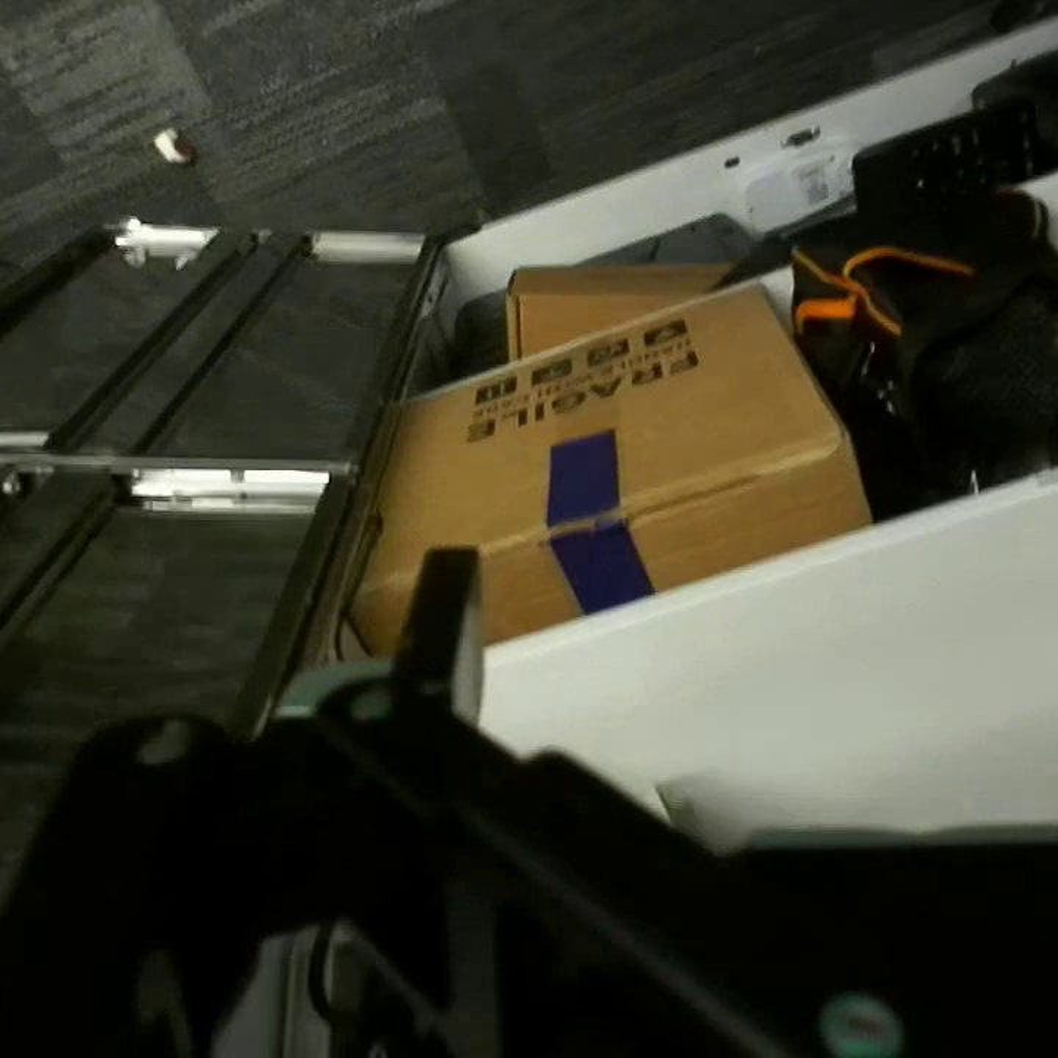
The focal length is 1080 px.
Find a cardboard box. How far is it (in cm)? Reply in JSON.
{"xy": [731, 413], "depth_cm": 73.0}
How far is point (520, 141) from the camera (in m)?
1.449
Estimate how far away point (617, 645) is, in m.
0.580
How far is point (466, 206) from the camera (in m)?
1.486
